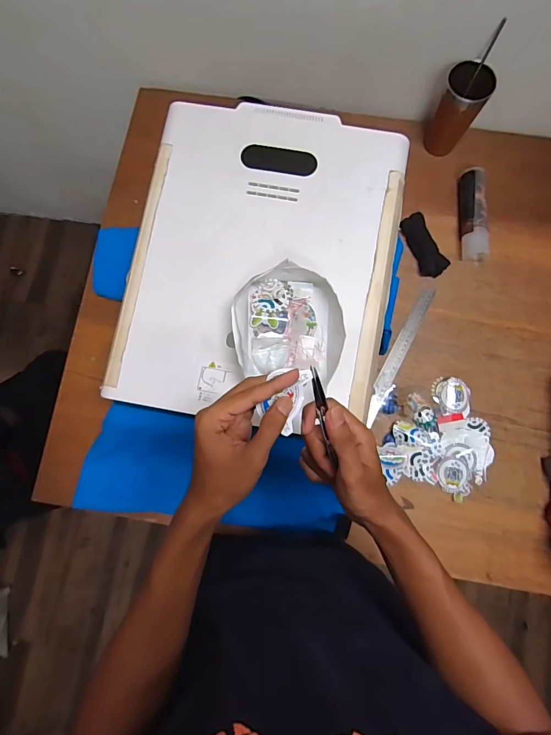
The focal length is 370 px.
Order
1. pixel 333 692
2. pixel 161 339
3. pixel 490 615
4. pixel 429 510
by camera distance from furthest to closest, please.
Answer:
pixel 490 615 > pixel 429 510 > pixel 161 339 > pixel 333 692

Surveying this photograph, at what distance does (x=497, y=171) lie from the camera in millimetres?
784

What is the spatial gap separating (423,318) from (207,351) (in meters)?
0.428

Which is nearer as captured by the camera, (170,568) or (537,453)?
(170,568)

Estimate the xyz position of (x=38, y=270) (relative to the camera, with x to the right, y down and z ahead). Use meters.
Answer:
(-1.027, -0.418, 1.620)

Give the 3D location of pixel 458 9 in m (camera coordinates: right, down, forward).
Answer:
(0.292, -0.570, 0.596)

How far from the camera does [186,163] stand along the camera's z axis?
0.604m

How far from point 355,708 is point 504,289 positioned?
0.711 m

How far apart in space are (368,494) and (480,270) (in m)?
0.590

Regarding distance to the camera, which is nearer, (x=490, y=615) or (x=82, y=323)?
(x=82, y=323)

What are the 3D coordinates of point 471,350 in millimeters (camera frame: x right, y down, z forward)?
(378, -32, 722)

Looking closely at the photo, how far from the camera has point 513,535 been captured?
26.75 inches

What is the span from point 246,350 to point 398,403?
335 millimetres

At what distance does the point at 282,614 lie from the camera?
0.342 m

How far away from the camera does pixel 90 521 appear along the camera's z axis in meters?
1.422

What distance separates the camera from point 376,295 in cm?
57.3

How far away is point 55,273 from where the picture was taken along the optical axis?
1.647m

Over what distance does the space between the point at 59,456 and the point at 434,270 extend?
79.9cm

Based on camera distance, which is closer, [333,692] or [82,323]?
[333,692]

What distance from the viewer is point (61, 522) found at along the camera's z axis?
4.625 feet

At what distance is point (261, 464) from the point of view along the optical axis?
0.334m

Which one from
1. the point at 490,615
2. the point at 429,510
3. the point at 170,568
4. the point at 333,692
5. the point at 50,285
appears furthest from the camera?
the point at 50,285

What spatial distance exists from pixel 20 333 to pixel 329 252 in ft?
5.040
